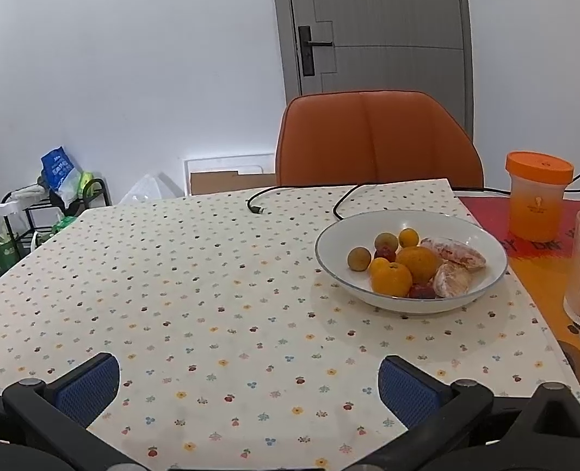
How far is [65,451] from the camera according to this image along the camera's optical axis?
0.055 metres

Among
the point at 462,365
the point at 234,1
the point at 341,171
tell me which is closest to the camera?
the point at 462,365

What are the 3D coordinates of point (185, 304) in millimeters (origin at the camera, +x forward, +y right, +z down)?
(418, -110, 73)

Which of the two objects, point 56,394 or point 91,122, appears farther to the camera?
point 91,122

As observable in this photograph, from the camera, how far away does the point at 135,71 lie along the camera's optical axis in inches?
71.34

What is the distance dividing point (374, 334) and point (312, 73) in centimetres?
165.7

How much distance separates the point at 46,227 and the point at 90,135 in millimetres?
690

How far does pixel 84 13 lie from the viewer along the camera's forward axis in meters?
1.678

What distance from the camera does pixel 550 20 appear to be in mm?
944

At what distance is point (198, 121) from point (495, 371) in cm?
185.9

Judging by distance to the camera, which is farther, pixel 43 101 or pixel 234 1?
pixel 43 101

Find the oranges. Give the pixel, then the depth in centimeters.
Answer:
(390,278), 37.8 centimeters

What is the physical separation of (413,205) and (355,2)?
1.428 metres

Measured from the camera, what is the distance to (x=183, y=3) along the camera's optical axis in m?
1.668

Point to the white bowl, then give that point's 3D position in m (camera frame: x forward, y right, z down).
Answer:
(331, 249), at (0.451, 0.046, 0.016)

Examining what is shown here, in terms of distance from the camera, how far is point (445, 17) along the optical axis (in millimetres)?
1614

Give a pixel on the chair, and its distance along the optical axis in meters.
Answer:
[377,141], 0.895 meters

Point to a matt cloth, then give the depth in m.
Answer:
(214, 315), 0.395 m

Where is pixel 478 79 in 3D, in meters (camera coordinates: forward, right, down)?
(1.648, 0.888, -0.729)

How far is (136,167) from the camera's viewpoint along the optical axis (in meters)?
2.018

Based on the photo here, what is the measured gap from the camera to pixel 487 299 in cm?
38.2
